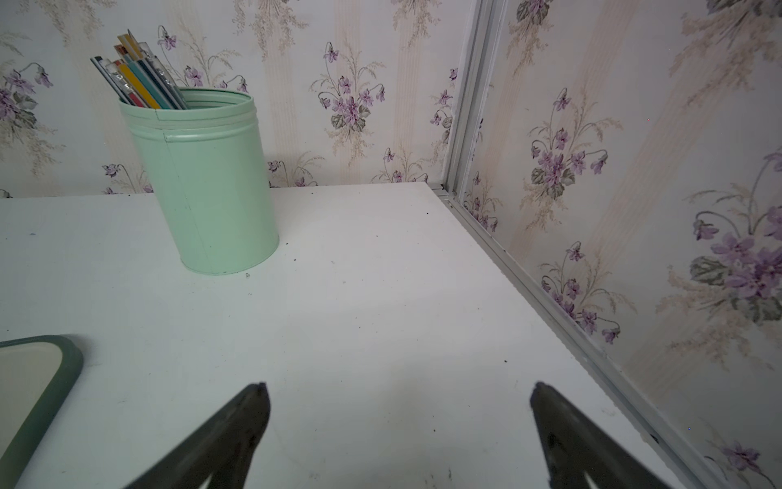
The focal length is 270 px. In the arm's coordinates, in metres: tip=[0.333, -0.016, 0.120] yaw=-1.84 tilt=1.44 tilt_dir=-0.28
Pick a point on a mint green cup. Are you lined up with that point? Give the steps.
Mint green cup: pixel (207, 181)
Going straight down, the gripper lands: below the image
Gap right in the image: about -0.167 m
Gap up in the image: about 0.184 m
Image right, in the arm's axes = (cos(yaw), sin(yaw)) = (cos(-1.84), sin(-1.84)) = (-0.266, -0.964)
Image up, in the arm's axes = (-sin(yaw), cos(yaw)) = (0.964, -0.266)
Move = gap right * image right + gap up * image up = -0.167 * (-0.266, -0.964) + 0.184 * (0.964, -0.266) = (0.222, 0.112) m
Goal = tip + move = (0.333, -0.016) + (0.222, 0.112) = (0.555, 0.096) m
Length of the move = sqrt(0.222^2 + 0.112^2) = 0.249 m
Lined up (within 0.02 m)? 0.249 >= 0.02, so no
